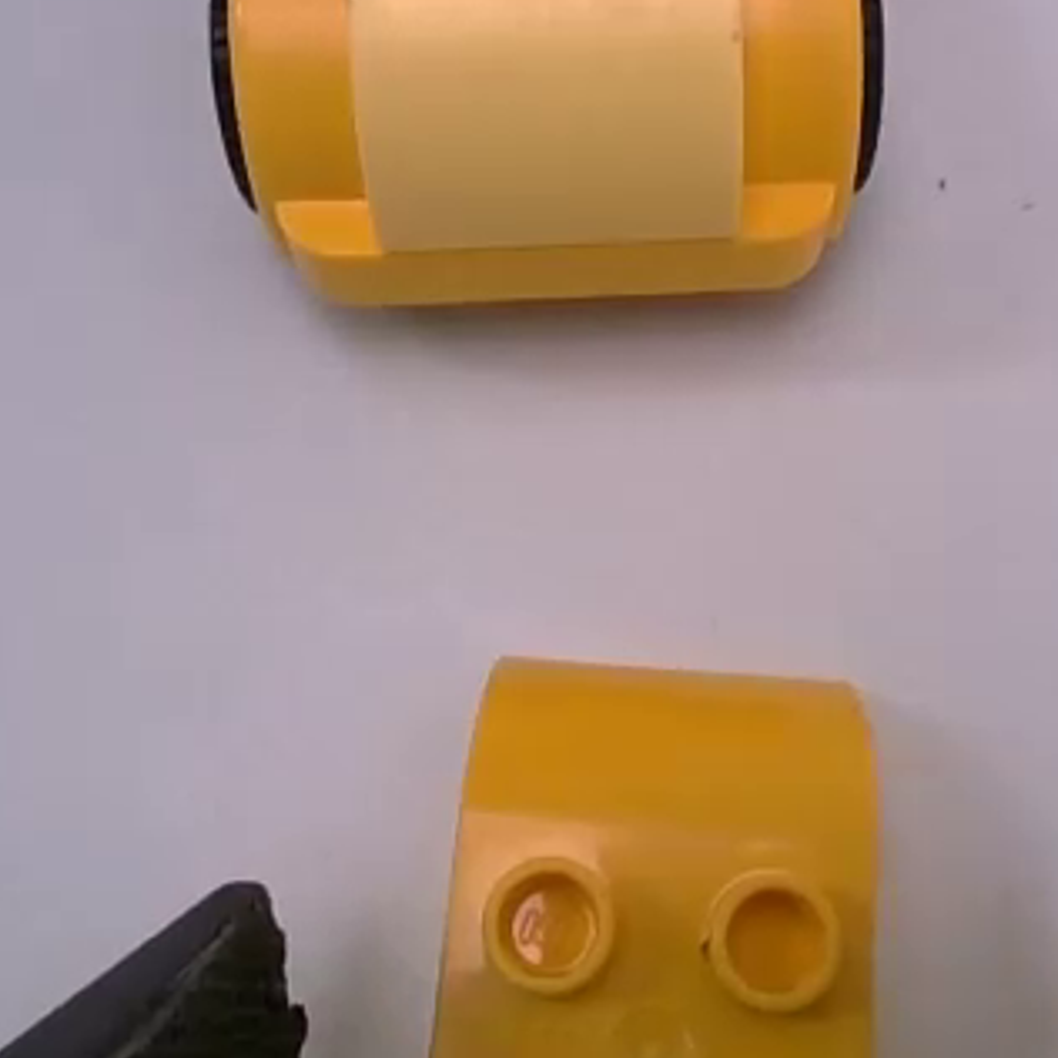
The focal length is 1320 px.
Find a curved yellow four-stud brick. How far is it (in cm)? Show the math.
Location: (654, 1056)
Edge pixels: (442, 958), (870, 971)
Apparent size = √((870 - 442)² + (971 - 958)²) = 428 px
True size ≈ 3.1 cm
Depth = focal length × true size / apparent size = 1320 × 3.1 / 428 = 9.6 cm
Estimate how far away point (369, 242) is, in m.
0.12
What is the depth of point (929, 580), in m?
0.13
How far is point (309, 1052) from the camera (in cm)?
11.2
